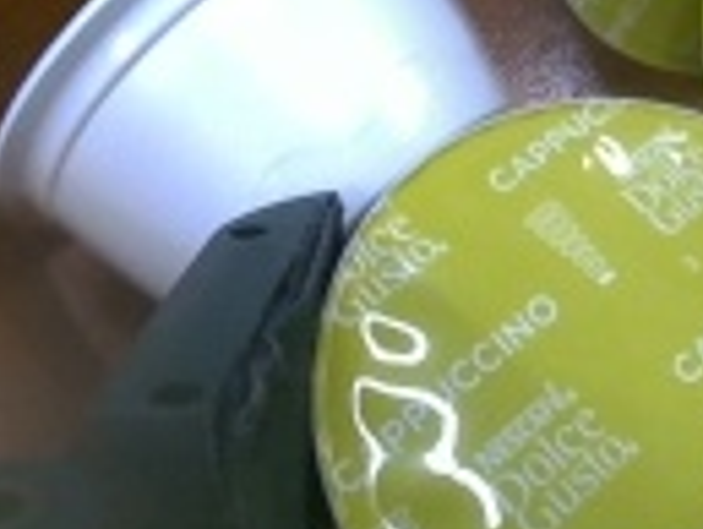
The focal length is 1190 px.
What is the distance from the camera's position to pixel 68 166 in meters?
0.11

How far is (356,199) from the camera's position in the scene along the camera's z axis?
0.11m

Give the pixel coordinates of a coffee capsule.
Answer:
(634, 422)

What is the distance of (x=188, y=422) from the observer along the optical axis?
71mm

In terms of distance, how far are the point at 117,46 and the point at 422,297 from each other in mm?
41

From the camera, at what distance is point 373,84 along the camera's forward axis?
4.19 inches

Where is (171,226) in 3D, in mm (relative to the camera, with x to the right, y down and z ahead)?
(-16, -4, 111)

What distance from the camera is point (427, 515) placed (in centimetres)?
7.8

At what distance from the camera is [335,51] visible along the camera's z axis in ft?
0.35

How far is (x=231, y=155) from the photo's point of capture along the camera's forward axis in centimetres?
10.7

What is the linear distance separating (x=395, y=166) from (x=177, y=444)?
41 millimetres

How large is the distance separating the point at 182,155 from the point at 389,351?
3.5 centimetres

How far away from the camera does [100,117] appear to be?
0.11 m

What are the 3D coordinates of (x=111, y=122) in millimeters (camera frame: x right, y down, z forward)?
(-21, -13, 109)
